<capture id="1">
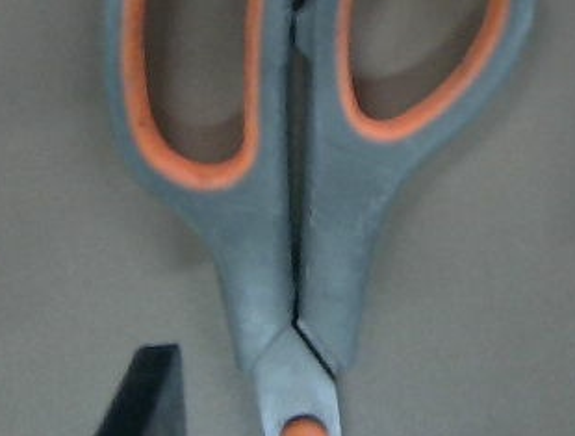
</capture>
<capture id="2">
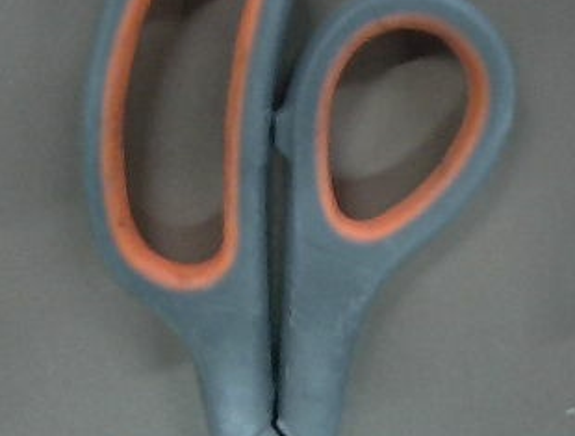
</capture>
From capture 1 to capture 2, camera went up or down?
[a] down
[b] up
[b]
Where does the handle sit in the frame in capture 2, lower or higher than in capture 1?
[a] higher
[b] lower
[b]
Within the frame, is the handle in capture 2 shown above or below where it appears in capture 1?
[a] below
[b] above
[a]
